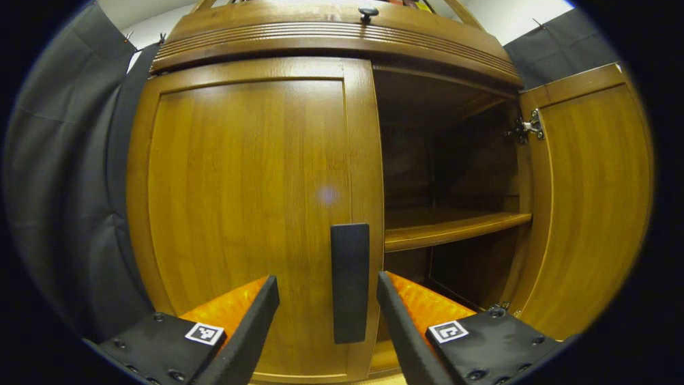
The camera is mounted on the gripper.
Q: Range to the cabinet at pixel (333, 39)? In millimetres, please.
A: Maybe 183 millimetres.
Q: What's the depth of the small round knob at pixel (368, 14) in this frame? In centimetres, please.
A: About 17.9 centimetres.
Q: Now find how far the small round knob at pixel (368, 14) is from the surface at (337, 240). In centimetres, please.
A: ~29.4 centimetres
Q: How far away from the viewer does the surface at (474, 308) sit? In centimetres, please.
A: That's 34.8 centimetres.
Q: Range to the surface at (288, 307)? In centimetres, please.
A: Close to 18.5 centimetres.
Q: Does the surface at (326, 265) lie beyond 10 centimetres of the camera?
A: Yes.
